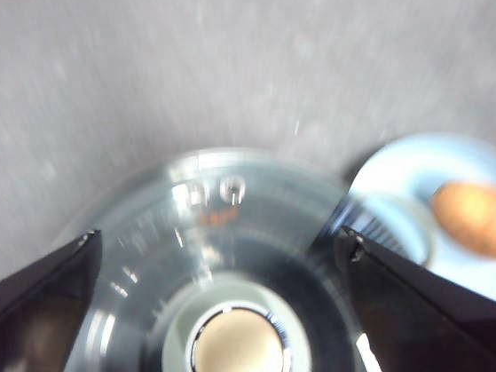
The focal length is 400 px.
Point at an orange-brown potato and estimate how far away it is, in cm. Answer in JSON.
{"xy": [465, 207], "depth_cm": 35.1}
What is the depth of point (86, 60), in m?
0.48
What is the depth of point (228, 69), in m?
0.48
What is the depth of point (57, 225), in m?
0.40
